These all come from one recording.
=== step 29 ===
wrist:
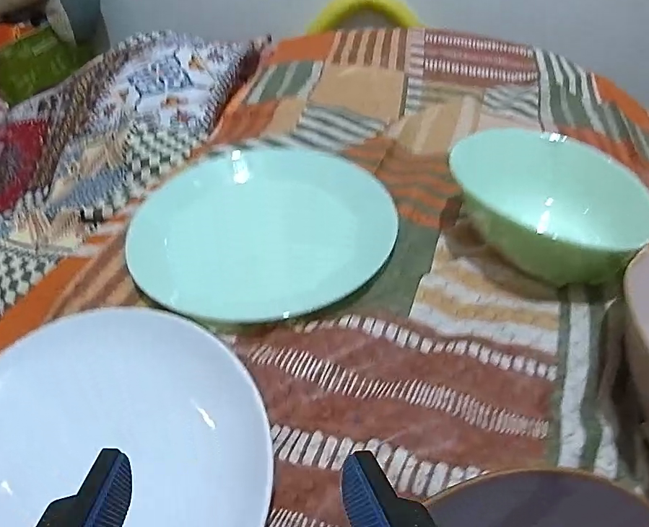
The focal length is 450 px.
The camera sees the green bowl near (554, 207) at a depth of 292 mm.
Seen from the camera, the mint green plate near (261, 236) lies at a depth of 301 mm.
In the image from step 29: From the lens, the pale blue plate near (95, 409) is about 194 mm away.
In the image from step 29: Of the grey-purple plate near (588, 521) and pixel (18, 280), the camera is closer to the grey-purple plate near (588, 521).
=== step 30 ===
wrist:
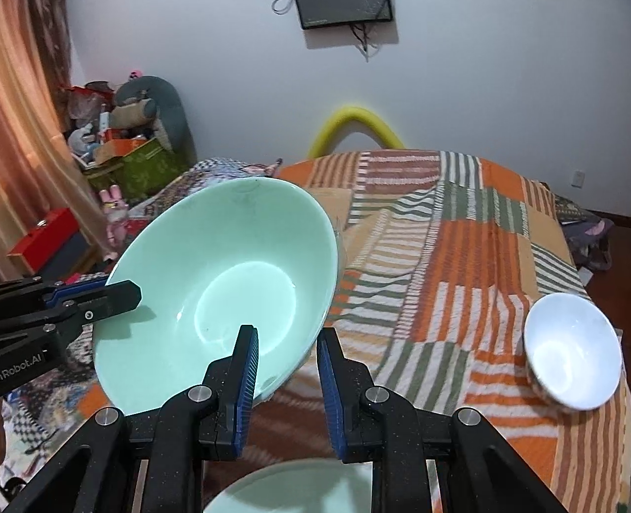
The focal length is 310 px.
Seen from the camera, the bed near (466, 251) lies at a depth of 437 mm.
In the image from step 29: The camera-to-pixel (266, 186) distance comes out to 341 mm.
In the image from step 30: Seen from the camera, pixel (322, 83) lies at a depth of 1232 mm.
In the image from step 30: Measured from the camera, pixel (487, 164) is 618 mm away.
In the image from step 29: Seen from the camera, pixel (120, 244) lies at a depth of 305 mm.
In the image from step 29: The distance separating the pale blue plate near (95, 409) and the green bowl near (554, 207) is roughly 320 mm.
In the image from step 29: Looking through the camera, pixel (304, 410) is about 192 mm away.
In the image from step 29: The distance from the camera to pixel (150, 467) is 173 mm.
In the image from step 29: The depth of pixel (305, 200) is 326 mm.
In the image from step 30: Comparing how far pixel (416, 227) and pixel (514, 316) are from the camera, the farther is pixel (416, 227).
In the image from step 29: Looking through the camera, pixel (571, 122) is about 478 mm away.
